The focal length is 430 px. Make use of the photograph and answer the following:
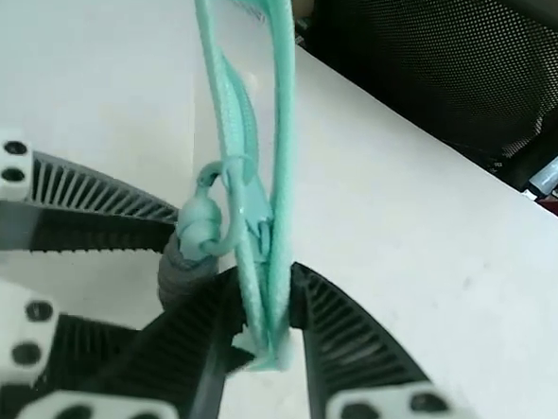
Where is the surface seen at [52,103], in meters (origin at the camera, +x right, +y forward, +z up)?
(-0.194, 0.372, 0.091)

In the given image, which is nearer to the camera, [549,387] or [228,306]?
[228,306]

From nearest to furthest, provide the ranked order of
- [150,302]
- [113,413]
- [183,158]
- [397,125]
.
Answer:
[113,413] → [150,302] → [183,158] → [397,125]

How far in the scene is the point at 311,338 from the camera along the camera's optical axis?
0.328 ft

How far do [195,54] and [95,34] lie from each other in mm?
98

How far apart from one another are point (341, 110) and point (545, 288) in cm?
26.1

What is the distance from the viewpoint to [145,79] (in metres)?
0.413

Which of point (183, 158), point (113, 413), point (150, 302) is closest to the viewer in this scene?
point (113, 413)

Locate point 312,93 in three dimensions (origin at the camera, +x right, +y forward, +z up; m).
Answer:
(0.036, 0.462, 0.126)

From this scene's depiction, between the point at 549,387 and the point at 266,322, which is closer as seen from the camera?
the point at 266,322

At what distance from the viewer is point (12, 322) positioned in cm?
9.8

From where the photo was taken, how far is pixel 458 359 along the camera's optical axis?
326mm

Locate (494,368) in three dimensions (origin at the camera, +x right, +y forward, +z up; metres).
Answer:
(0.168, 0.330, -0.124)

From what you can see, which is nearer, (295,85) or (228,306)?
(228,306)

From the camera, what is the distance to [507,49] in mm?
478

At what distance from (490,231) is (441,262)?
0.245 feet

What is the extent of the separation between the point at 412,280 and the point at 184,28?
0.354 m

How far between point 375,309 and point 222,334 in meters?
0.254

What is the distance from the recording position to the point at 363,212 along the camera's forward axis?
1.268 ft

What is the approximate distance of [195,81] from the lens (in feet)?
1.408

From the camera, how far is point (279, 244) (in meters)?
0.112

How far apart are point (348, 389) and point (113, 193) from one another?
0.101 m

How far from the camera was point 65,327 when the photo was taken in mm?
112
